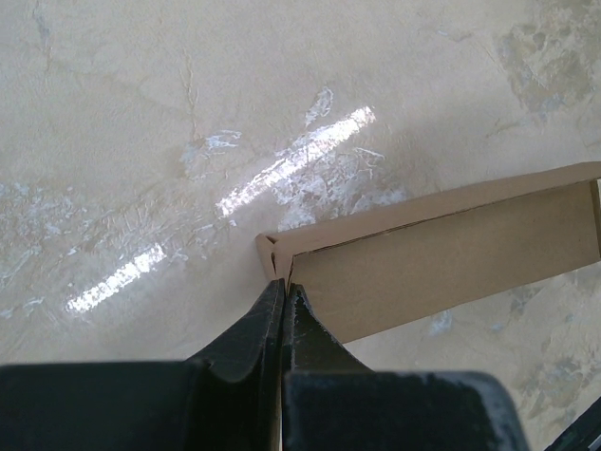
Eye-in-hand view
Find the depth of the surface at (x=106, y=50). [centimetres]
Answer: It's 24.8 centimetres away.
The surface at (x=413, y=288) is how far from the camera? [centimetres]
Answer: Depth: 17.9 centimetres.
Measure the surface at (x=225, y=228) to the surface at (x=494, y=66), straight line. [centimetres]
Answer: Straight line: 24.9 centimetres.
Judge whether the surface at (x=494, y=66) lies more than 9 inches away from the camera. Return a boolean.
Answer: true
